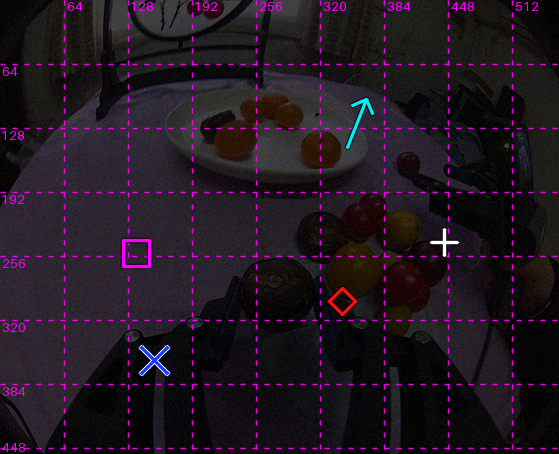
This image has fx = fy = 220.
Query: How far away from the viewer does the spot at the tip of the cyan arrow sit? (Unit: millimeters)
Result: Approximately 457mm.
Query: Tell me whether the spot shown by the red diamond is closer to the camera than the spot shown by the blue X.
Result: No.
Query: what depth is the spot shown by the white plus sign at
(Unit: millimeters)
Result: Approximately 202mm.
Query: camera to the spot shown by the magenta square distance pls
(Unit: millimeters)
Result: Approximately 140mm.
